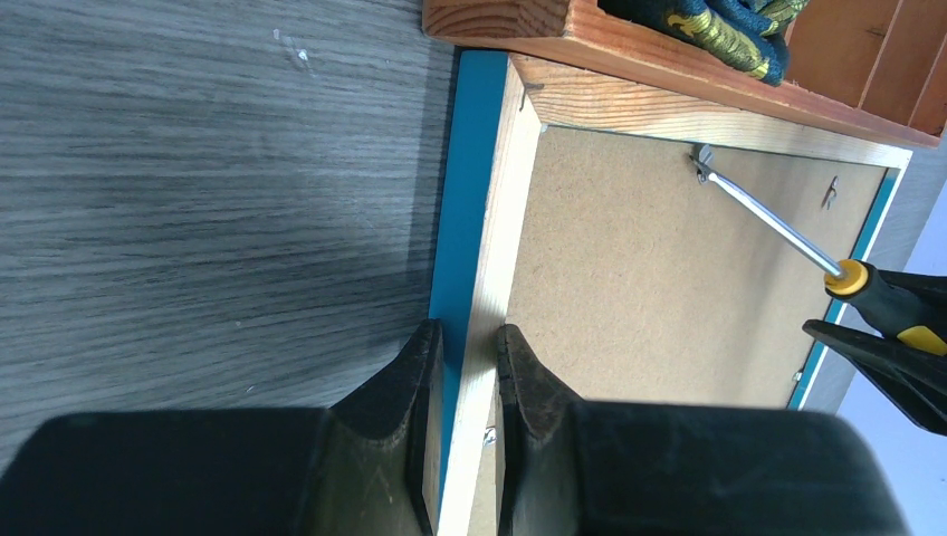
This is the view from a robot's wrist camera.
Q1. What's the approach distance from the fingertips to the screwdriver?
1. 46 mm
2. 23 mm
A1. 1

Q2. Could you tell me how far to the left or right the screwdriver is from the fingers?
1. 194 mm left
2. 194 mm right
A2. 2

